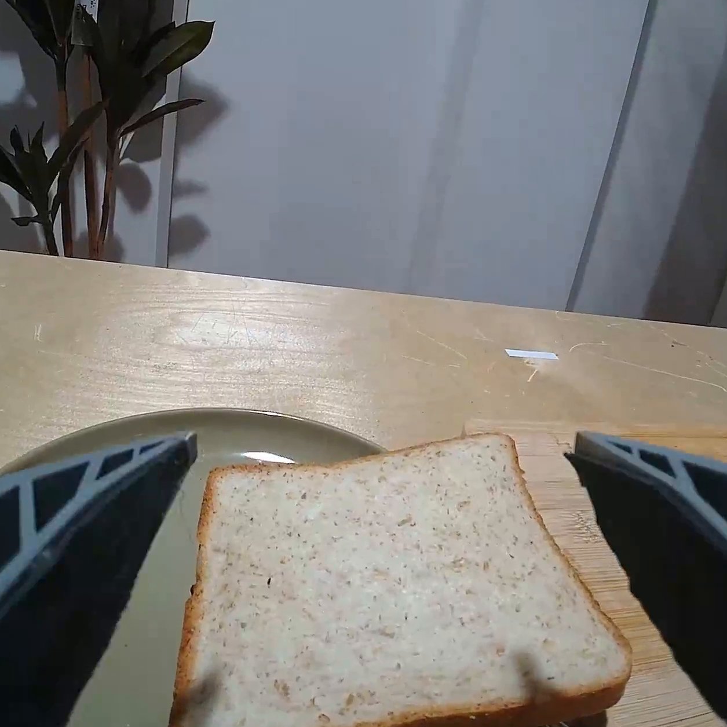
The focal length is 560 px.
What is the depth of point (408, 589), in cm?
17.4
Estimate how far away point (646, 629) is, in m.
0.19
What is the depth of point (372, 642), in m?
0.16
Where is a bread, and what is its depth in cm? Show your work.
Pixel: (384, 599)
Endpoints: (183, 631), (568, 562)
Size in the image = sqrt((568 - 183)**2 + (631 - 562)**2) = 391 px
True size ~ 12.4 cm
Depth = focal length * true size / size in the image = 560 * 12.4 / 391 = 17.8 cm
